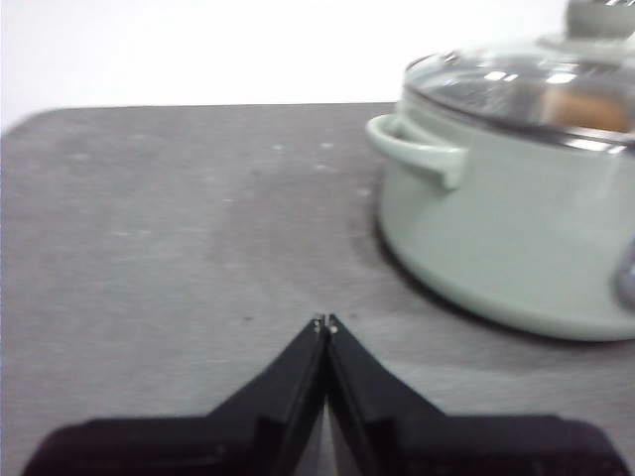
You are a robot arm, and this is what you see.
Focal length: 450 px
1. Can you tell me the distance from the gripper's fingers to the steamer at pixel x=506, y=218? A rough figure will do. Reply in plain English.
157 millimetres in a straight line.
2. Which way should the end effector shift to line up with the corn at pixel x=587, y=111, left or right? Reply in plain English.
Right for the corn at pixel x=587, y=111.
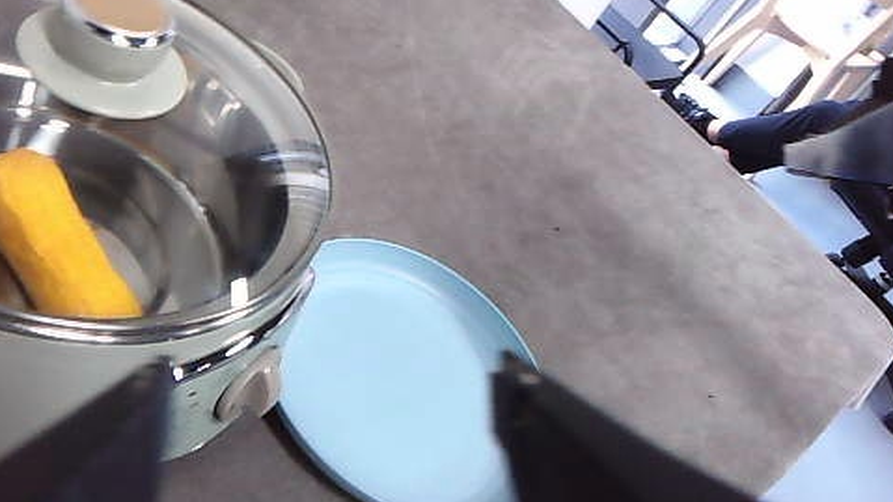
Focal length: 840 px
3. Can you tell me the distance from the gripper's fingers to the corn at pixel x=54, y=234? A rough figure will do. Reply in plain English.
281 millimetres in a straight line.
